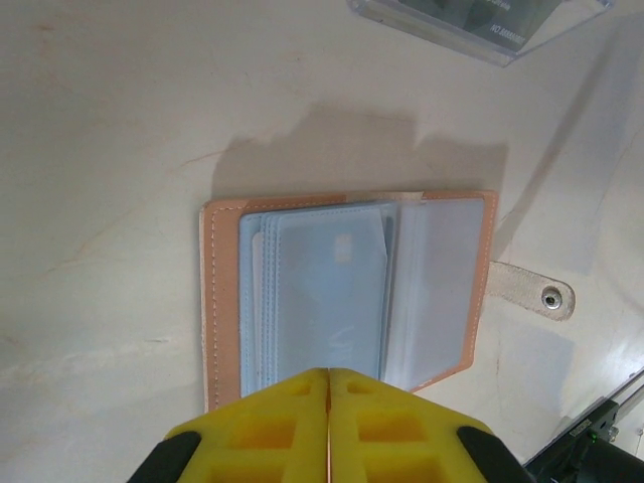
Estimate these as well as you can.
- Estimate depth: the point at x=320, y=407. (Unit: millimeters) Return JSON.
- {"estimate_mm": 72}
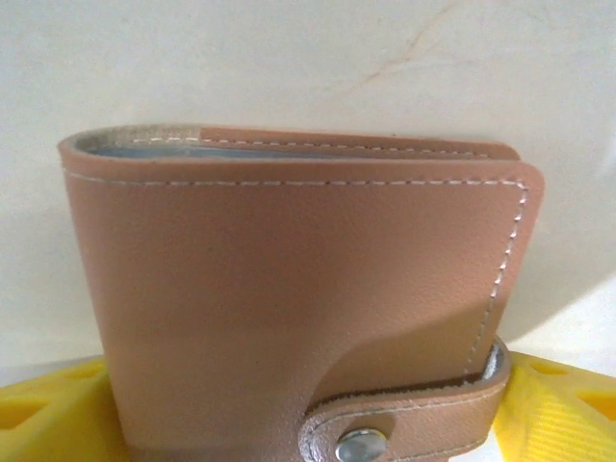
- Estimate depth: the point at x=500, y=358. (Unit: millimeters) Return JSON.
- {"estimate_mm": 80}
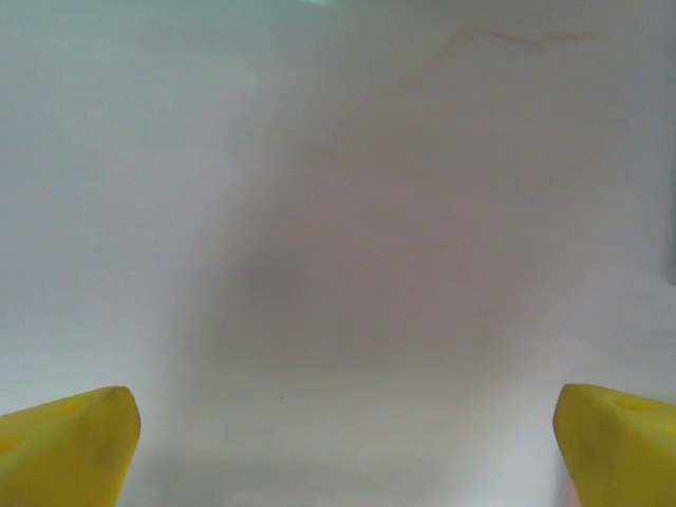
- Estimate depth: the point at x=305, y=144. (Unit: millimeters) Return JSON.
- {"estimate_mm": 178}
